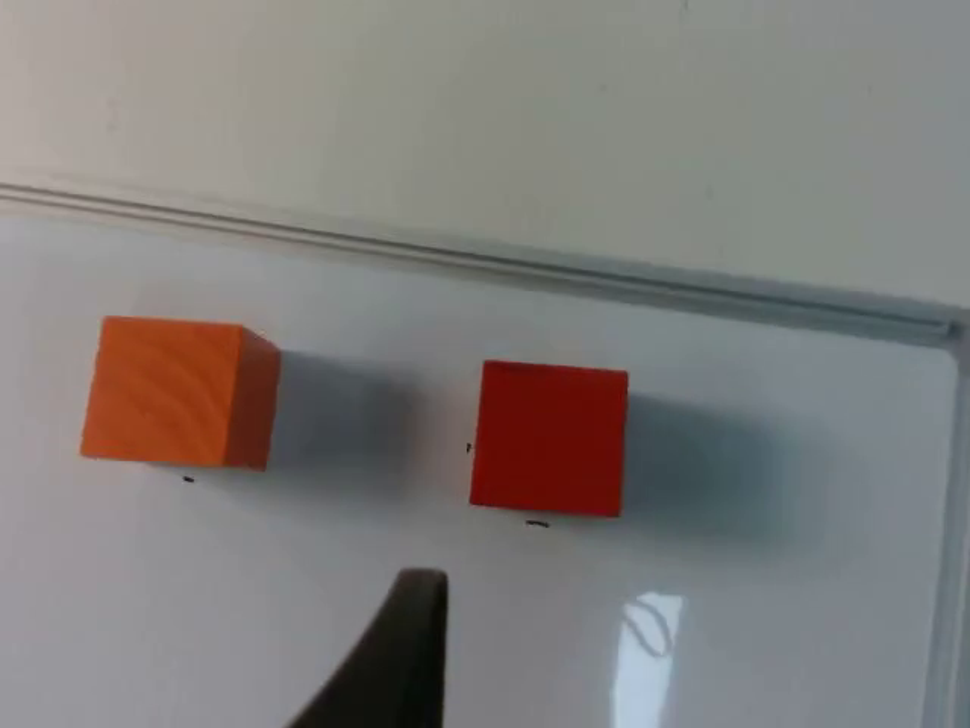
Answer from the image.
Based on the image, is the orange cube at [184, 390] less than 2.8cm across? Yes or no? Answer: No
Quick one: in the image, is the red cube at [550, 420] right of the orange cube at [184, 390] or left of it? Answer: Right
Given a maximum jaw aperture of 3.2cm, is the red cube at [550, 420] too wide to be grasped between the jaws? Yes or no? Answer: Yes
